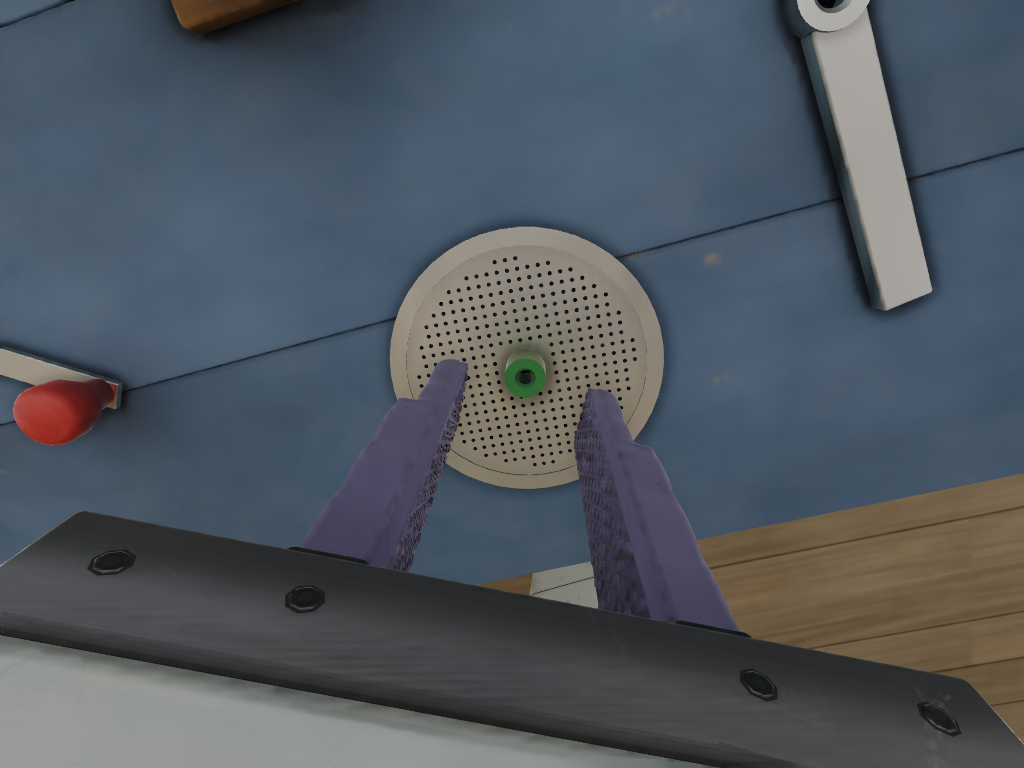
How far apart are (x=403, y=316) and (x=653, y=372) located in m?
0.12

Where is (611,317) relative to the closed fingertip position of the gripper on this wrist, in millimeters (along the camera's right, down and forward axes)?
(40, -37, 33)

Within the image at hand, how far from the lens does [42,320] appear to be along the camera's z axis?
0.25 meters

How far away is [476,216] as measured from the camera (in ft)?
0.76

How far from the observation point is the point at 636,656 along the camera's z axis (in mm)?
70

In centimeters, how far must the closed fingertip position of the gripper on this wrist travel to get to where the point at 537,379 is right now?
3.1

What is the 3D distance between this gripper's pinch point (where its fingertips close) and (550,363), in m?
0.05

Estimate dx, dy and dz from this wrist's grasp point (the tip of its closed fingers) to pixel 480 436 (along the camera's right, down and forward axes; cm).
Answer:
(-1.9, 1.8, 5.5)

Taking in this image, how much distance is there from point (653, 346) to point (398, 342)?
4.52 inches

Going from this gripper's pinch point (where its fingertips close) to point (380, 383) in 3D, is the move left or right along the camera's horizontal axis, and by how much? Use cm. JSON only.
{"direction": "left", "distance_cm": 6.6}

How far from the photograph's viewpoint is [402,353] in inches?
9.82

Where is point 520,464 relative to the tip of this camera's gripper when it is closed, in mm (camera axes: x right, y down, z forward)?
(0, 32, 59)

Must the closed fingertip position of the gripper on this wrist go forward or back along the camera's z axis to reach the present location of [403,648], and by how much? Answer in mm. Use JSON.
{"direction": "back", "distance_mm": 144}

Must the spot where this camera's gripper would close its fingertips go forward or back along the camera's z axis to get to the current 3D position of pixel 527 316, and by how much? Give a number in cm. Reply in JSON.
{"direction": "forward", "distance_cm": 3.4}

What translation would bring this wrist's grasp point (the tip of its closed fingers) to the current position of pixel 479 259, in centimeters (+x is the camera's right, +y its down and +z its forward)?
(-1.8, -6.1, 2.7)

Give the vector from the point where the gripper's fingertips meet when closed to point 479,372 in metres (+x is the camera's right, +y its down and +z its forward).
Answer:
(-0.019, -0.013, 0.044)

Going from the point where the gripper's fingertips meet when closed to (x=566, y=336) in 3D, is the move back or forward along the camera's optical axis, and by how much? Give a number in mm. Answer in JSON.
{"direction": "forward", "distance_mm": 37}

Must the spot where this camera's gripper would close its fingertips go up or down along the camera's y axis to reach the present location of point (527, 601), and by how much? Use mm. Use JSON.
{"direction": "down", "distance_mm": 23}

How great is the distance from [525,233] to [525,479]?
11.7cm

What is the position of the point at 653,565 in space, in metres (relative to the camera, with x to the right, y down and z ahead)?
(0.028, 0.036, 0.107)
